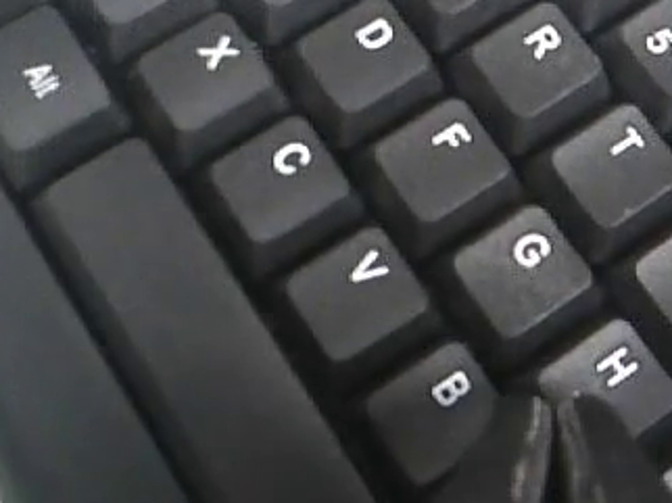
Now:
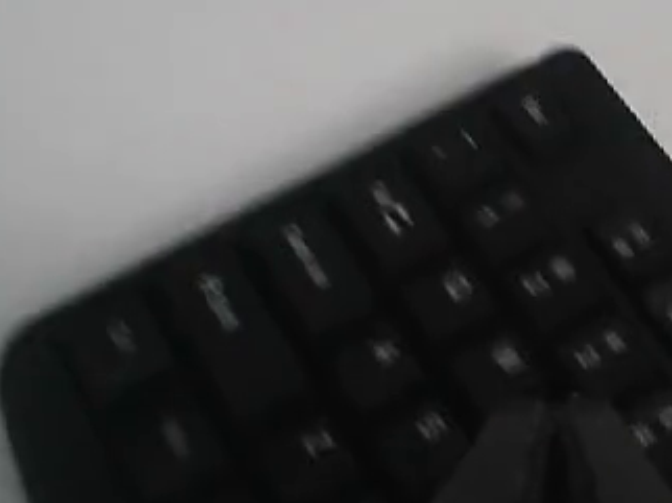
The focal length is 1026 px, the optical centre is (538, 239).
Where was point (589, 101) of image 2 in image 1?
out of view
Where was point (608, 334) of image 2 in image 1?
out of view
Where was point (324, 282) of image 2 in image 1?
out of view
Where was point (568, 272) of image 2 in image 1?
out of view
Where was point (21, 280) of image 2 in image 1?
out of view
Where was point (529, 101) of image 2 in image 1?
out of view
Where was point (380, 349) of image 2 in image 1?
out of view
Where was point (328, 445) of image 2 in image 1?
out of view
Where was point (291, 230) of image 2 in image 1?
out of view
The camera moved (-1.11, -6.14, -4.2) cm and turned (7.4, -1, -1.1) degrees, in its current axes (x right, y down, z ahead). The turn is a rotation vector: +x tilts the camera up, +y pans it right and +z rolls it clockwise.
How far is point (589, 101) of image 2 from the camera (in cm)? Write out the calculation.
Same point in image 1: out of view, so can't triangulate
Depth by eye ≈ 22.9 cm
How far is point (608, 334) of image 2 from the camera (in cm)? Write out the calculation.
Same point in image 1: out of view, so can't triangulate
Depth by eye ≈ 20.2 cm
